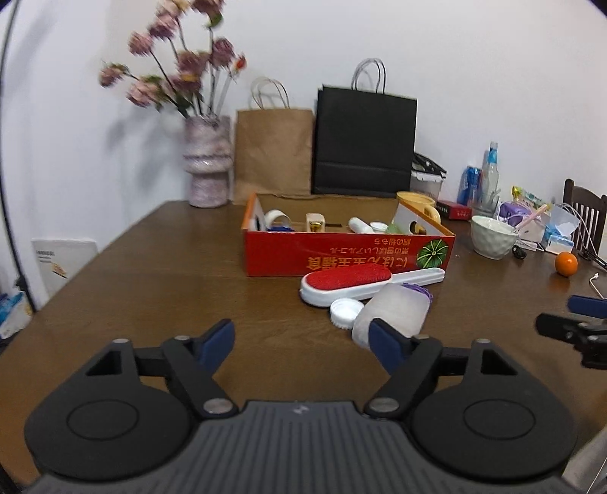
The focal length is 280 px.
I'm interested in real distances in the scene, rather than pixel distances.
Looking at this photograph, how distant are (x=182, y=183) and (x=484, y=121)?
101.0cm

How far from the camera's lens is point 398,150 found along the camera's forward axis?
2.207ft

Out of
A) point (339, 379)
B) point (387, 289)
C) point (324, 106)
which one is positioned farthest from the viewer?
point (324, 106)

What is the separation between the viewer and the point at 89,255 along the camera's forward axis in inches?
34.24

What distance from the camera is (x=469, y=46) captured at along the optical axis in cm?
62.0

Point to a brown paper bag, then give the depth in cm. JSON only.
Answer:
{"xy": [271, 152], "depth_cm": 71.4}

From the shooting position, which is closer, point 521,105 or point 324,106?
point 324,106

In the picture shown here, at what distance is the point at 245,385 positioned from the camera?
23.4cm

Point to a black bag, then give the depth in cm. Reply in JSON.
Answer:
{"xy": [364, 141], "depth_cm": 66.7}

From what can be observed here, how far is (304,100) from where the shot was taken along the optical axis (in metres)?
0.715

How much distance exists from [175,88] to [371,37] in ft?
1.850

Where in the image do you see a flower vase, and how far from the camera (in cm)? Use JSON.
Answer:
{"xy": [206, 167], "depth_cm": 66.3}

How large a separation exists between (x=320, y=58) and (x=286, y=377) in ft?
2.576

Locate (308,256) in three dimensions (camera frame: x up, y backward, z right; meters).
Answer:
(-0.004, -0.399, 0.009)

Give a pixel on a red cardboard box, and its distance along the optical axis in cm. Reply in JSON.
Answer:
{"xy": [340, 255], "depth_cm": 40.4}

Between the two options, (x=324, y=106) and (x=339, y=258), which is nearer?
(x=339, y=258)

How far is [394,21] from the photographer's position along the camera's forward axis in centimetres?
60.2

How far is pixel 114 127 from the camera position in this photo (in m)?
0.701

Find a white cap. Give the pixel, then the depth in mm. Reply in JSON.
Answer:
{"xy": [345, 309], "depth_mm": 319}

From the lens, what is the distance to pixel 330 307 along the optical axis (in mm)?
325

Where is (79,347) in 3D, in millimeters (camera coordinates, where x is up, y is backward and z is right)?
(-107, -236, -255)

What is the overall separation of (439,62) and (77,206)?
52.58 inches
